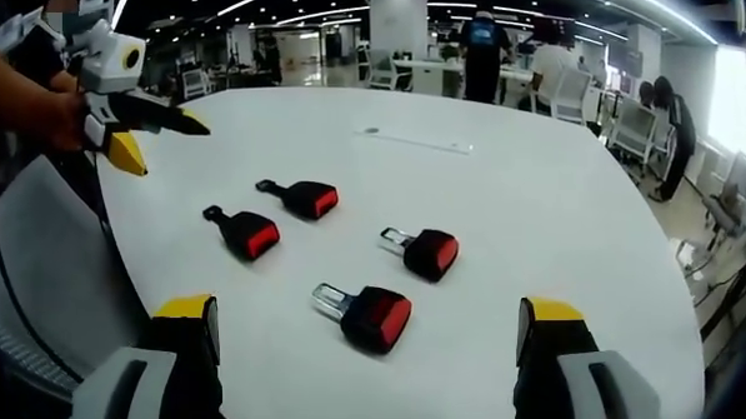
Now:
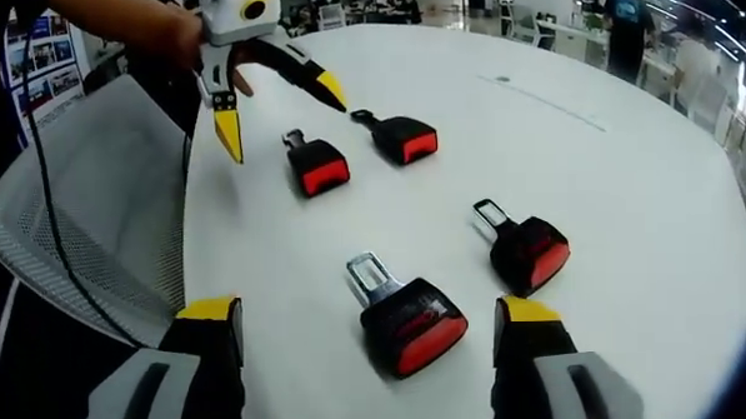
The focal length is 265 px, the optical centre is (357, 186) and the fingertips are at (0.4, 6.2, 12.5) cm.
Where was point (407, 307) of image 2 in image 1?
[369, 306]
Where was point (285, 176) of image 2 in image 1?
[224, 248]
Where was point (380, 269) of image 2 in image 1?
[336, 290]
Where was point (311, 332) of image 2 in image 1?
[305, 348]
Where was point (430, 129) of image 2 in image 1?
[330, 187]
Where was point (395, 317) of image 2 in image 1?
[364, 316]
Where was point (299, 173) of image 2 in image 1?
[238, 242]
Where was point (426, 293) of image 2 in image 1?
[377, 293]
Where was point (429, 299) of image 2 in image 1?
[380, 294]
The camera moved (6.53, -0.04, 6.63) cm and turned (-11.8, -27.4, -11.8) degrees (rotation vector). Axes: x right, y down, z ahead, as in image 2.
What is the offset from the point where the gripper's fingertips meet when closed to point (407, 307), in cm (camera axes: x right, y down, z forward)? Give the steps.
In image 1: (369, 306)
Lens distortion: too large to triangulate
Depth: about 13.3 cm
Right of the camera: about 2.8 cm
Down from the camera: about 6.6 cm
From the fingertips = (right, down, depth) - fingertips = (2.8, 6.6, 13.3) - (0.4, 6.2, 12.5) = (2.4, 0.4, 0.8) cm
If I closed now, would that point be between the fingertips? maybe
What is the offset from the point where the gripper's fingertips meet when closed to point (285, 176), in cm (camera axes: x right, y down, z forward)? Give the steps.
In image 1: (224, 248)
Lens distortion: too large to triangulate
Depth: about 30.5 cm
Right of the camera: about -8.5 cm
Down from the camera: about -1.1 cm
From the fingertips = (right, down, depth) - fingertips = (-8.5, -1.1, 30.5) - (0.4, 6.2, 12.5) = (-8.9, -7.3, 18.0) cm
If I closed now, would that point be between the fingertips? no
